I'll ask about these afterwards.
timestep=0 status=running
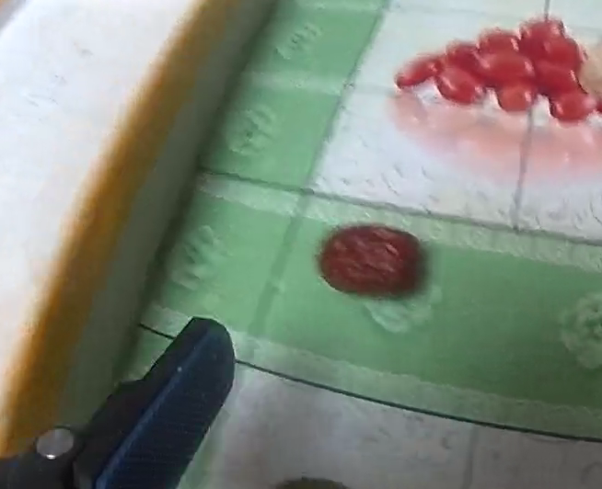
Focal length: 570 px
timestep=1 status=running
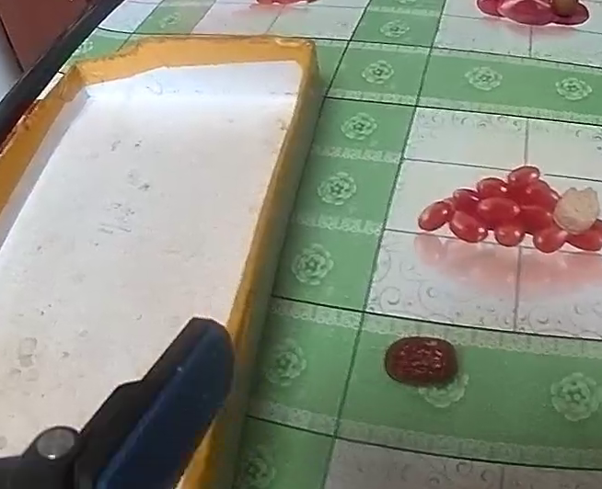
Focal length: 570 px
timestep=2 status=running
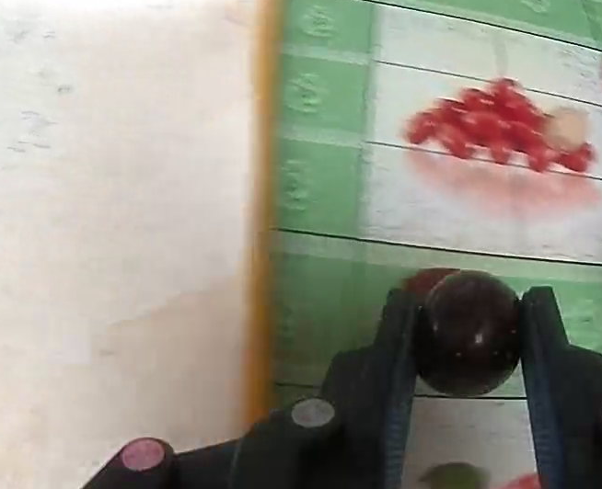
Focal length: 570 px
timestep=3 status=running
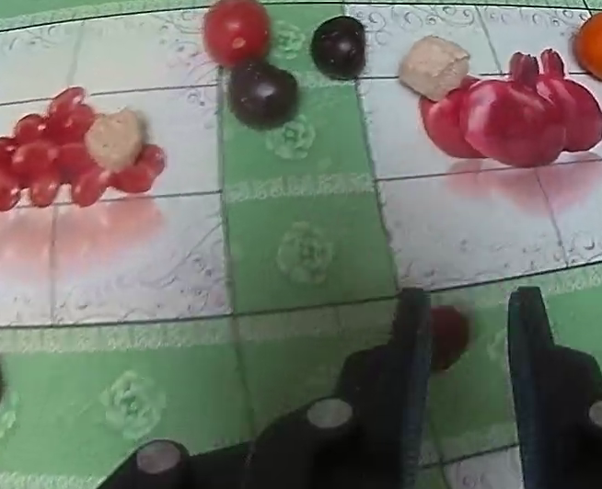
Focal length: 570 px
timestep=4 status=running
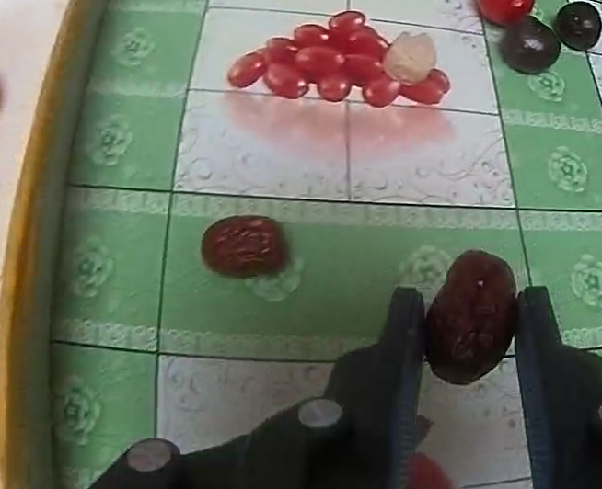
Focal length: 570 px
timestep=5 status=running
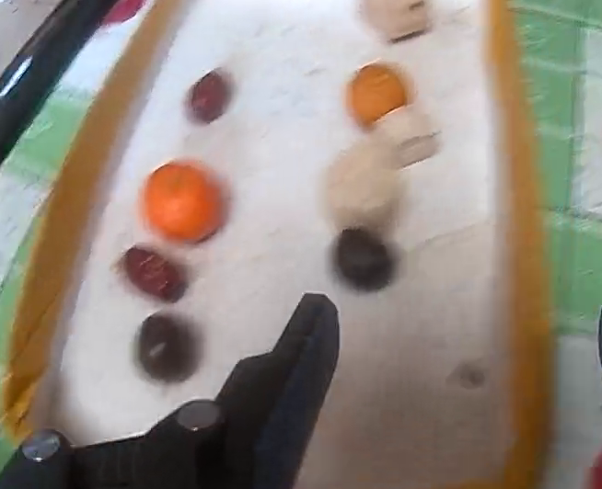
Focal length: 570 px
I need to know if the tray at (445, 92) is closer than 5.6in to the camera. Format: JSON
{"result": false}
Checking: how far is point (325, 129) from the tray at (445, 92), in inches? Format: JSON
{"result_in": 2.6}
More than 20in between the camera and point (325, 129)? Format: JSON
{"result": false}
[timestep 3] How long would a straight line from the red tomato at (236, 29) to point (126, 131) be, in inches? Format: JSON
{"result_in": 2.2}
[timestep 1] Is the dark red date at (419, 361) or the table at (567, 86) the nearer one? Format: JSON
{"result": "dark red date"}
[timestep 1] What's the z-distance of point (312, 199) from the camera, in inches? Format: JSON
{"result_in": 11.7}
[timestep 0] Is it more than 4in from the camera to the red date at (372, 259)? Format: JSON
{"result": true}
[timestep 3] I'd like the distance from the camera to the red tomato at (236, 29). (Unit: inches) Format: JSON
{"result_in": 8.1}
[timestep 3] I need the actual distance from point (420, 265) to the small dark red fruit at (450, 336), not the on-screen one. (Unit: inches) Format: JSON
{"result_in": 1.1}
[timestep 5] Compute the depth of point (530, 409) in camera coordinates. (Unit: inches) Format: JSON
{"result_in": 6.5}
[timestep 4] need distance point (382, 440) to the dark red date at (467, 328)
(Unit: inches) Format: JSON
{"result_in": 1.7}
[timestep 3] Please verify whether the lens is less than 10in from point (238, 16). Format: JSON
{"result": true}
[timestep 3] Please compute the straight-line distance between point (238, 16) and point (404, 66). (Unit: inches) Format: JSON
{"result_in": 2.8}
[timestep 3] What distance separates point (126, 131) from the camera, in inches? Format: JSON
{"result_in": 8.0}
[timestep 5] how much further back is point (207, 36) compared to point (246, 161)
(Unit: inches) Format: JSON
{"result_in": 1.7}
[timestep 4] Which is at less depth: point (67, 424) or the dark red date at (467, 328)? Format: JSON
{"result": "dark red date at (467, 328)"}
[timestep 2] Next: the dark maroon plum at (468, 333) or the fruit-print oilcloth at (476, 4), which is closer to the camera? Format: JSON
{"result": "dark maroon plum"}
